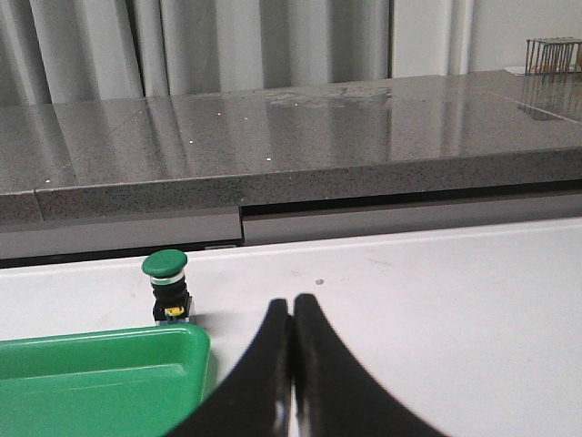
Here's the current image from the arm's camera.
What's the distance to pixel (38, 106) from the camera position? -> The depth is 106.6 centimeters.
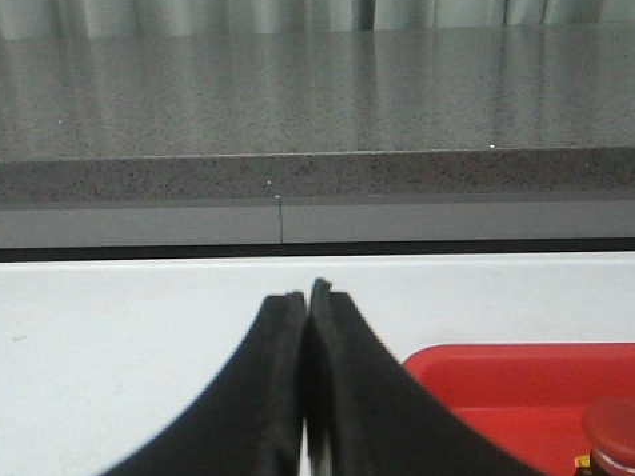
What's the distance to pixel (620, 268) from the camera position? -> The depth is 54.1 centimeters.
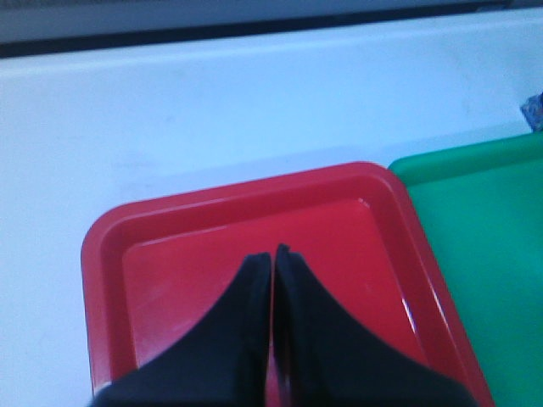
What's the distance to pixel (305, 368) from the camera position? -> The depth is 6.6 centimeters.
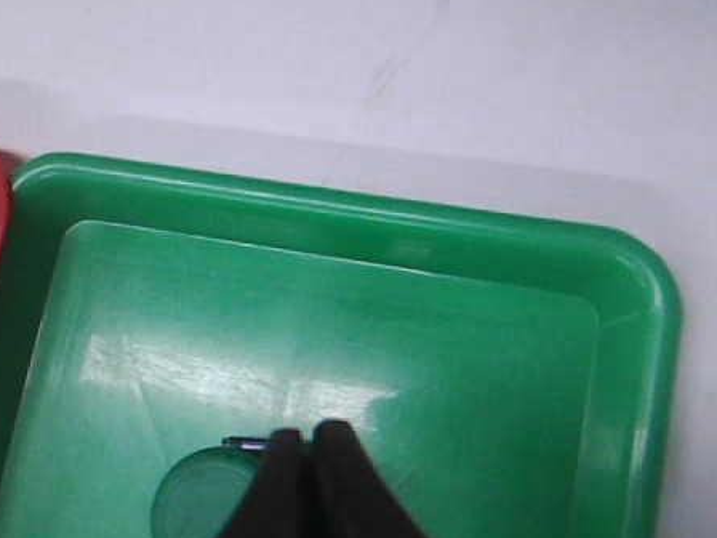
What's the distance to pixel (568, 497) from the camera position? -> The depth is 28.2 centimeters.
